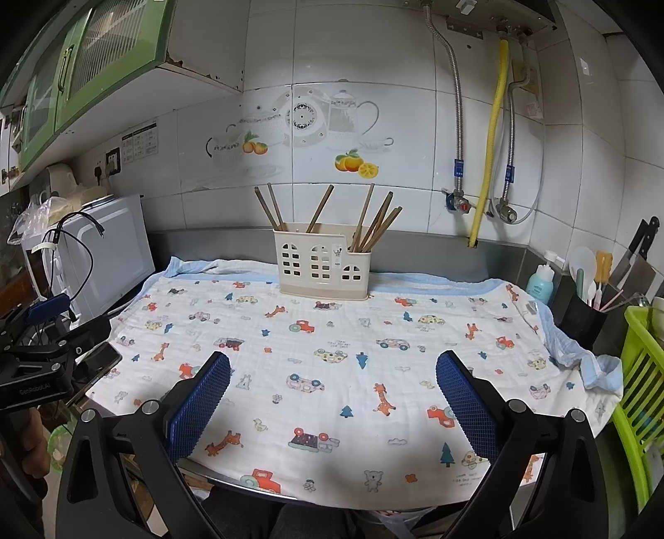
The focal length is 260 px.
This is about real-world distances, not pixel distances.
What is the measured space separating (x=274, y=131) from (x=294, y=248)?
0.965ft

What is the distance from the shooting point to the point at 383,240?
1.942ft

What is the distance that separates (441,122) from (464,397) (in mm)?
601

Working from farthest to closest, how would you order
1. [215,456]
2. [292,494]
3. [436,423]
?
[436,423] → [215,456] → [292,494]

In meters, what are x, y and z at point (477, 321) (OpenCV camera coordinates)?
(0.296, 0.081, 0.454)

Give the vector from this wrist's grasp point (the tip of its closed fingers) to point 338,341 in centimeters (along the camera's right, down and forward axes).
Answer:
(1.1, 6.3, 29.0)

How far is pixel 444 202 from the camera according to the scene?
1.820ft

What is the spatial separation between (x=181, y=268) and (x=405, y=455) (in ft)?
2.24

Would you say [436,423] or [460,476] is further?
[436,423]

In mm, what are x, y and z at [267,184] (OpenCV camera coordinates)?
(-155, -239, 577)

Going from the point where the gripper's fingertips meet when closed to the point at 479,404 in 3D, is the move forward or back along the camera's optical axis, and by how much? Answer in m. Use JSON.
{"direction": "back", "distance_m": 0.064}

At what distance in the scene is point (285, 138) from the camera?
521mm

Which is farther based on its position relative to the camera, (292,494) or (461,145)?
(461,145)

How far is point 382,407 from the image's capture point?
0.987 feet

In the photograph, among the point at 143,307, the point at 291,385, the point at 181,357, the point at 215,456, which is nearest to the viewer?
the point at 215,456

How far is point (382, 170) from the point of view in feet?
1.77

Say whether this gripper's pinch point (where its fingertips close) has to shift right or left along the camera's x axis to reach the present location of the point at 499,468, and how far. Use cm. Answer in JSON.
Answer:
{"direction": "right", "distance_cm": 3.9}

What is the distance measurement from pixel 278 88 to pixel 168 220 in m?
0.48

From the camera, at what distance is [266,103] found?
48.0 centimetres

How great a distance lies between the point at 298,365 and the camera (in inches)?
14.56

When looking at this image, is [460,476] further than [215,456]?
No

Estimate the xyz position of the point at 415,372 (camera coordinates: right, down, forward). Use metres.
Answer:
(0.126, 0.136, 0.353)

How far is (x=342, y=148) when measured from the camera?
1.718 ft

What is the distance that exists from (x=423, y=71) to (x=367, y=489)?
29.61 inches

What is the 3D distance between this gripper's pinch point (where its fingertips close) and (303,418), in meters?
0.21

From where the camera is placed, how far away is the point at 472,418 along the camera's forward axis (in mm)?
68

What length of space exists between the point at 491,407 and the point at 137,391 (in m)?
0.44
